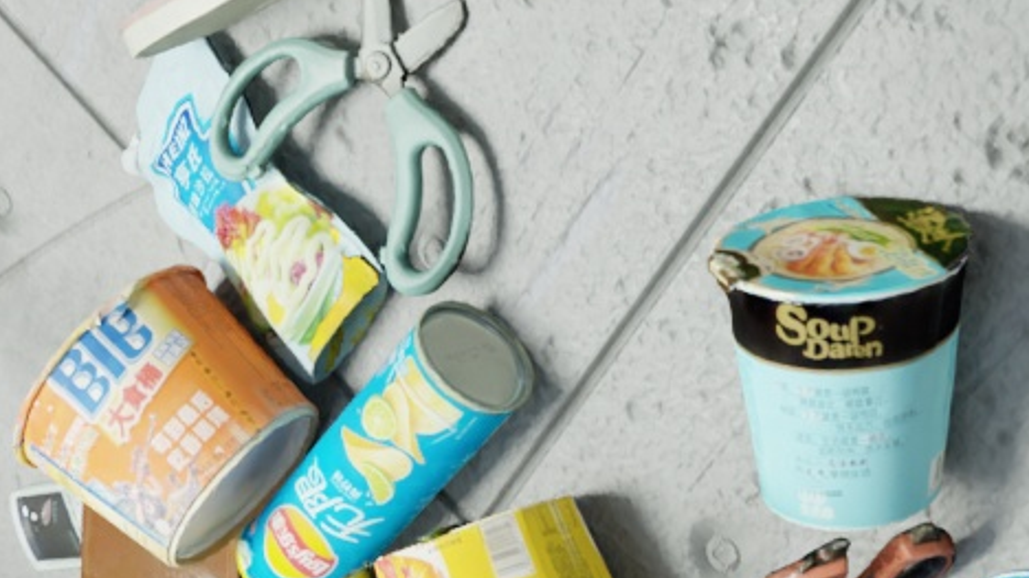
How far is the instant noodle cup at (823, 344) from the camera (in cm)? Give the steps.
Edges: (837, 197), (837, 531)
True span ≈ 14.4 cm
Apparent span = 531 - 197 = 334 px
Focal length ≈ 2020 px
Distance from the camera = focal length × true span / apparent span = 2020 × 14.4 / 334 = 87.1 cm
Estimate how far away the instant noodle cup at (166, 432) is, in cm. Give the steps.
Edges: (197, 269), (43, 475)
True span ≈ 14.5 cm
Apparent span = √((197 - 43)² + (475 - 269)²) = 257 px
Distance from the camera = focal length × true span / apparent span = 2020 × 14.5 / 257 = 114.0 cm
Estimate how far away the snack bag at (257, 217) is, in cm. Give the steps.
Edges: (147, 69), (355, 351)
True span ≈ 19.4 cm
Apparent span = √((355 - 147)² + (351 - 69)²) = 350 px
Distance from the camera = focal length × true span / apparent span = 2020 × 19.4 / 350 = 112.0 cm
